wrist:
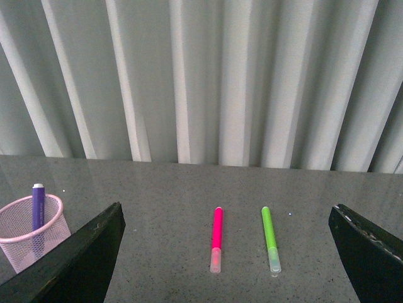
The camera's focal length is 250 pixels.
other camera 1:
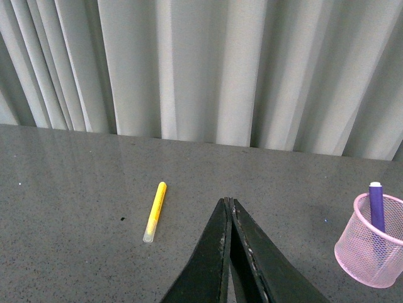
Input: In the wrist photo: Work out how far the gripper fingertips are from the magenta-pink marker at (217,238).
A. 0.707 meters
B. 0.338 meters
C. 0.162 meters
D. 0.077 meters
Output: B.
